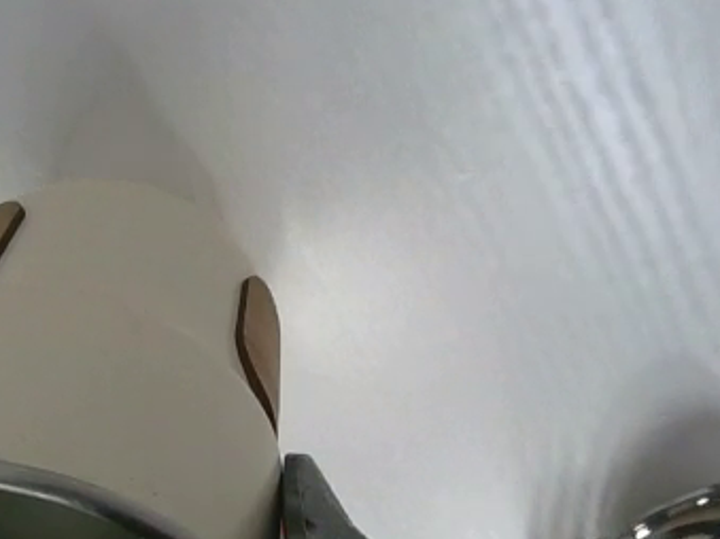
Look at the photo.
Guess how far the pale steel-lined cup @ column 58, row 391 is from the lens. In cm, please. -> 9.8cm
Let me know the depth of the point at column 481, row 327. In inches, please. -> 8.0in
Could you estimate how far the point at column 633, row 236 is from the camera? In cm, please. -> 19.6cm
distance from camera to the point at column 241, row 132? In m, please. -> 0.179m
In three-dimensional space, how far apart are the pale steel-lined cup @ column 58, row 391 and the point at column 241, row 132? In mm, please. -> 93mm
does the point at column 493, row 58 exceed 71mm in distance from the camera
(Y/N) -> Y
